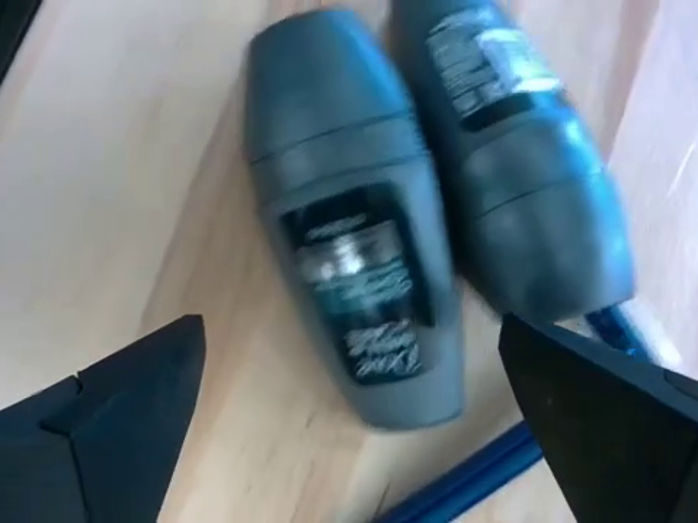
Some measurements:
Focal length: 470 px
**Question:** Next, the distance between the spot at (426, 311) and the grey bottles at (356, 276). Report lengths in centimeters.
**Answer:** 1.9 cm.

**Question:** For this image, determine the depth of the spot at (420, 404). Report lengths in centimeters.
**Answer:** 12.7 cm.

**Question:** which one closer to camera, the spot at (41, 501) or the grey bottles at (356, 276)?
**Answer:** The spot at (41, 501).

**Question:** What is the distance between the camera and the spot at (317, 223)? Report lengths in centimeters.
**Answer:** 11.0 cm.

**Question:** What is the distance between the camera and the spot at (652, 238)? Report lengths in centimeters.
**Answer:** 16.4 cm.

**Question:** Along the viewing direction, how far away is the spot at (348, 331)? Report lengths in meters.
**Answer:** 0.120 m.

